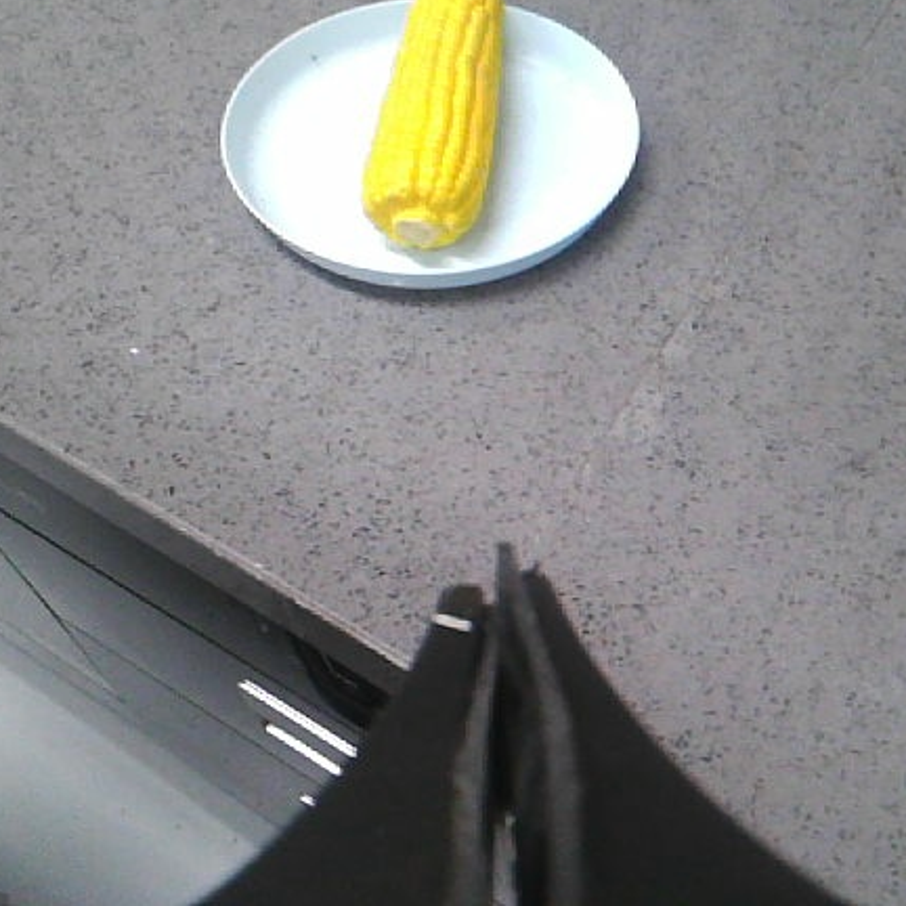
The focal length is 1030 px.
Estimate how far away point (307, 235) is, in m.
0.436
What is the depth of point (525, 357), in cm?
40.5
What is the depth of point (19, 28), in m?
0.529
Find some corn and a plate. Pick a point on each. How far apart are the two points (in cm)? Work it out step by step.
Corn: pixel (430, 160), depth ≈ 40.6 cm
Plate: pixel (300, 120), depth ≈ 48.1 cm
Difference across the image ≈ 7.2 cm
Depth difference = 48.1 - 40.6 = 7.5 cm
Total distance = √(difference across the image² + depth difference²) = √(7.2² + 7.5²) = 10.4 cm
